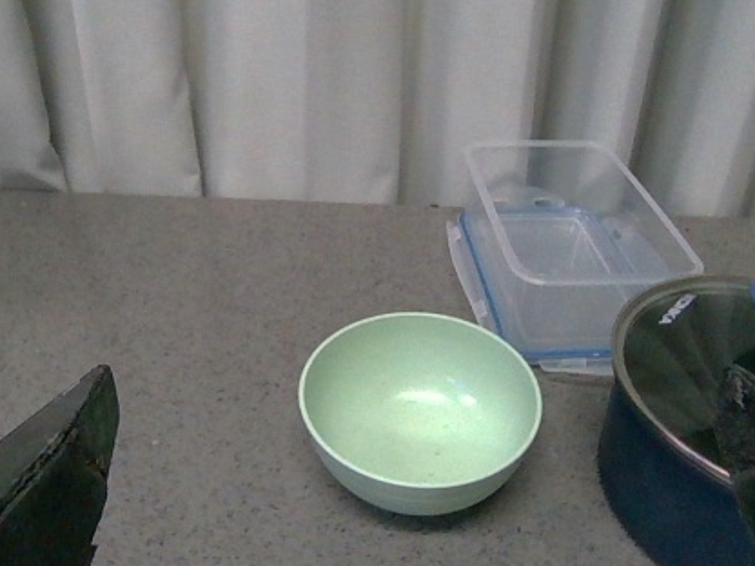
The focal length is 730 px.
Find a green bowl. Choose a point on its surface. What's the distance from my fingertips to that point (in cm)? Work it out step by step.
Where the fingertips would meet: at (398, 383), depth ≈ 10.0 cm
Green bowl: at (420, 403), depth ≈ 45.9 cm
Ahead = object depth - fingertip depth = 45.9 - 10.0 = 35.9 cm
Right of the fingertips ≈ 4.2 cm
Down from the fingertips ≈ 9.3 cm
Straight-line distance = sqrt(ahead^2 + right^2 + down^2) = sqrt(35.9^2 + 4.2^2 + 9.3^2) = 37.3 cm
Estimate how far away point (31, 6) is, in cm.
64.2
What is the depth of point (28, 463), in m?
0.080
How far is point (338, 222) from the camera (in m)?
0.675
